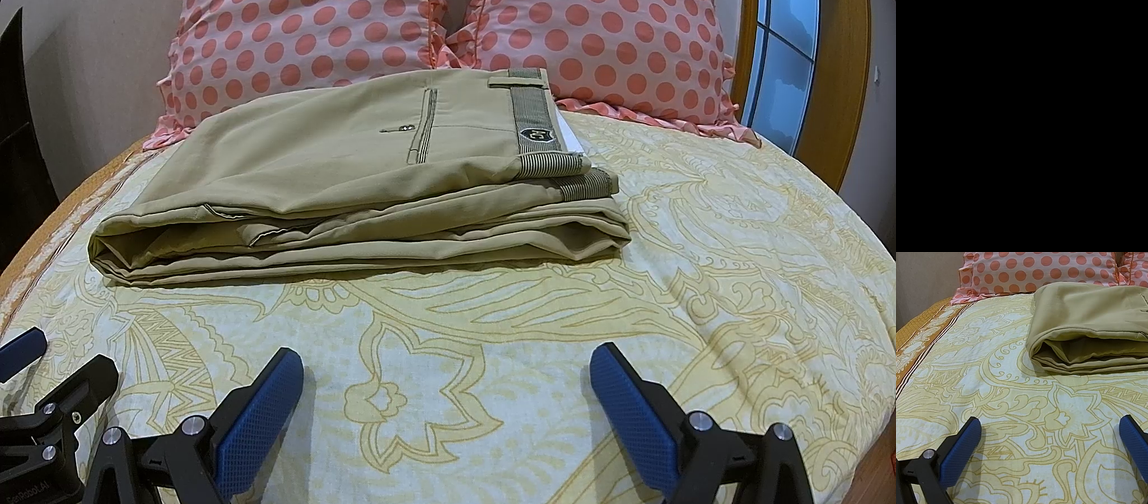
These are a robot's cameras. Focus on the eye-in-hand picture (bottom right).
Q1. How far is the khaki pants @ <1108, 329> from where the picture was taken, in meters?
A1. About 0.135 m from the camera.

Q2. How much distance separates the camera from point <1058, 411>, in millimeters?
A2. The depth is 124 mm.

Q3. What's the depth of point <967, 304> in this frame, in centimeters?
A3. I'd say 39.9 cm.

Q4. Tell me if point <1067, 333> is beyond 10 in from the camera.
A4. no

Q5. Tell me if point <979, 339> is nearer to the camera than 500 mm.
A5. yes

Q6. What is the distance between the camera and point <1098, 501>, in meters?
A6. The camera is 0.069 m from point <1098, 501>.

